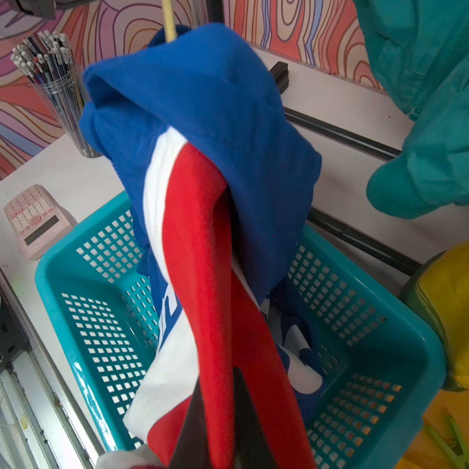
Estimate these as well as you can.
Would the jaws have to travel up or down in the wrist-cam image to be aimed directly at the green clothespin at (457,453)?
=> Down.
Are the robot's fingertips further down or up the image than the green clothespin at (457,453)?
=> Up.
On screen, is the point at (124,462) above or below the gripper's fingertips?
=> Below.
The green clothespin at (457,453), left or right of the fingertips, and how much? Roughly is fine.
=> Right 9 in.
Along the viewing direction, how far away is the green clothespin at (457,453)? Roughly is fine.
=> 10 in.
